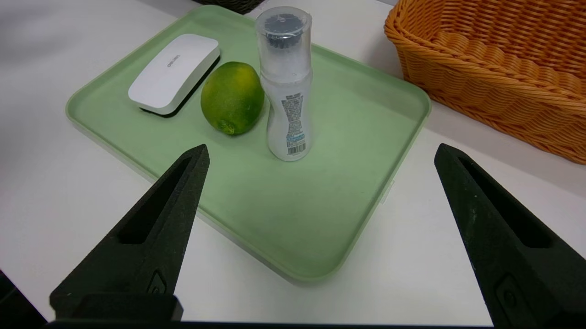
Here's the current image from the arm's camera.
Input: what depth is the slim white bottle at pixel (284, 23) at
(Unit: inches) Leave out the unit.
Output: 7.8
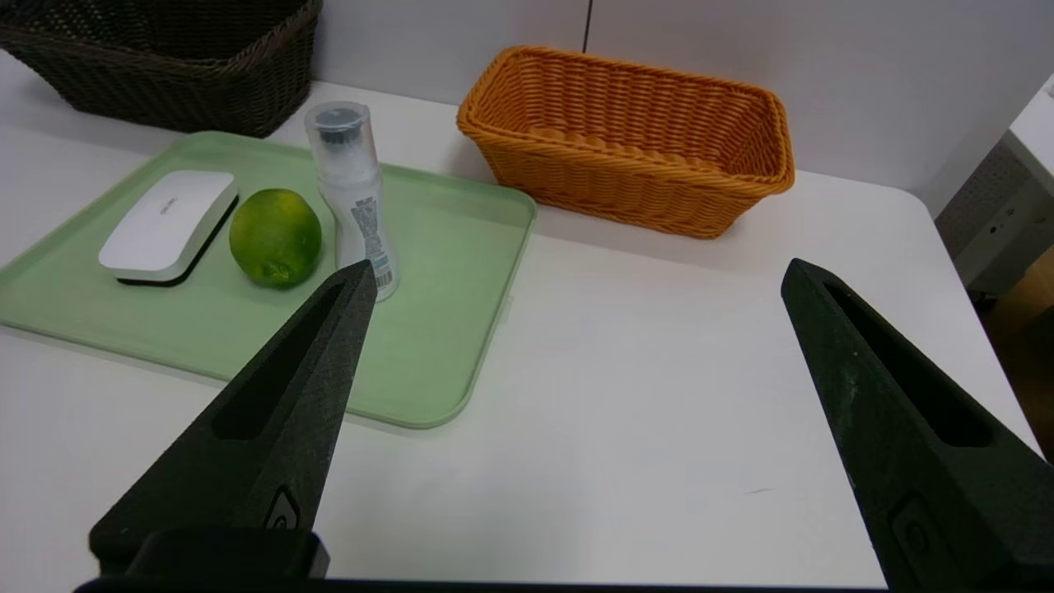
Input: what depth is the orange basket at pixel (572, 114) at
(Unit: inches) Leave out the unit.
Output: 23.5
